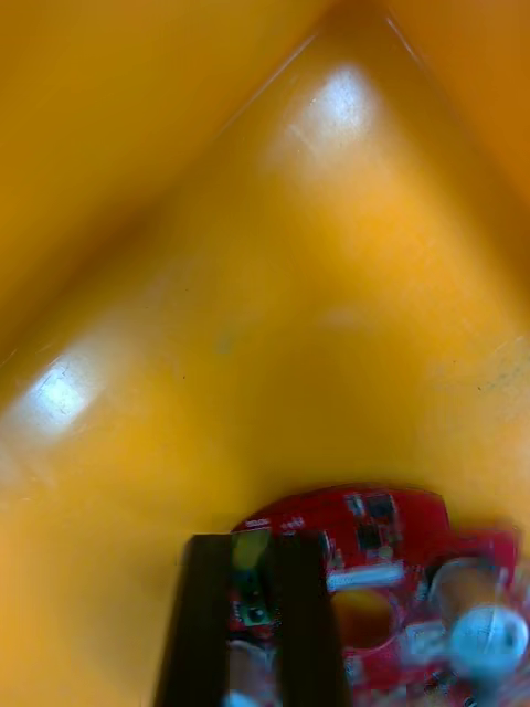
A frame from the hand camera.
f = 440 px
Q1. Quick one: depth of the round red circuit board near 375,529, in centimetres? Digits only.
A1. 10.1

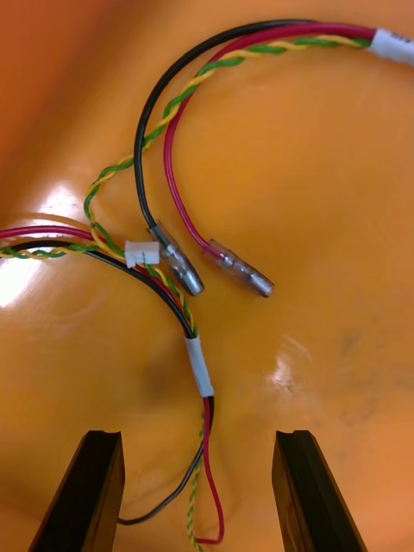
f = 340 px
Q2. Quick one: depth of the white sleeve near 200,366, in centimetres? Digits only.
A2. 10.8

